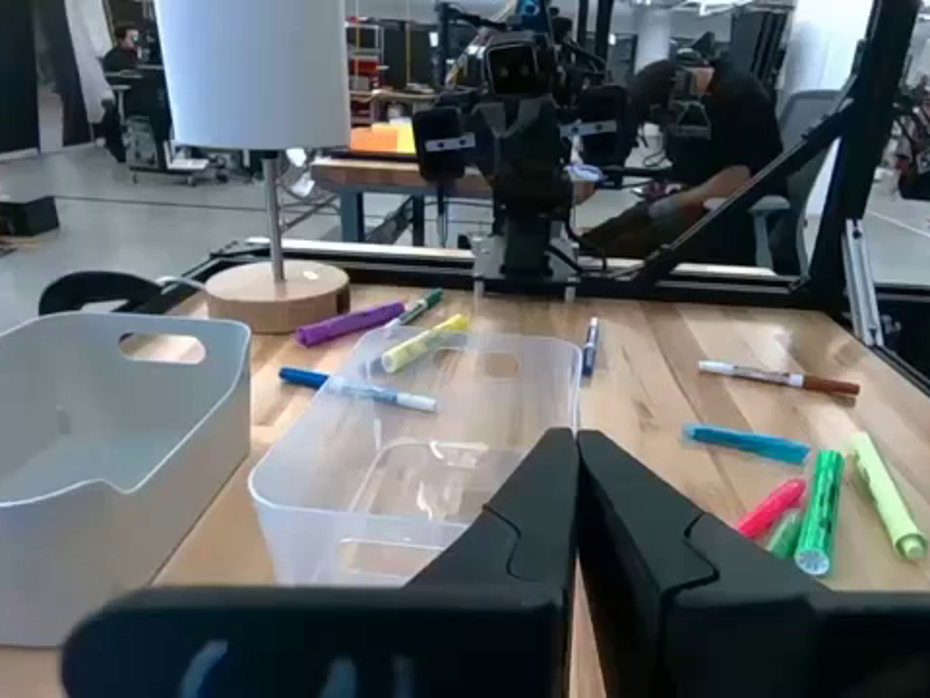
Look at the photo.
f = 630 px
1. Which way in the frame, right or left, does the pink highlighter seen at (781, 501) need to be nudged to align with the gripper?
A. left B. right
A
2. Quick check: if the gripper pushes 10 cm straight ahead, do the fingertips go beyond the pink highlighter seen at (781, 501)?
A. No B. Yes
A
3. Horizontally in the image, which side of the yellow-green marker seen at (911, 543) is the gripper on?
A. right B. left
B
